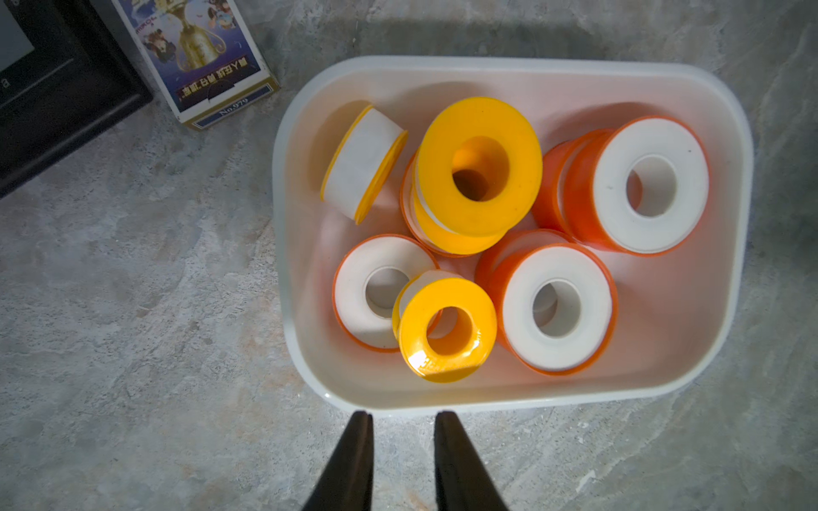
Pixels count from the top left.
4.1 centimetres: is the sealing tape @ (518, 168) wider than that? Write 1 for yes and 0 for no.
1
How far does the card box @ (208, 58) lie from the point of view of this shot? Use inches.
6.6 inches
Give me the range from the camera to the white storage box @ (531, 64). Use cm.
14.2 centimetres
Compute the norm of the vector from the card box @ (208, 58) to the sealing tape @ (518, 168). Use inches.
7.4 inches
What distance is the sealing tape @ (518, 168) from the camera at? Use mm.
148 millimetres
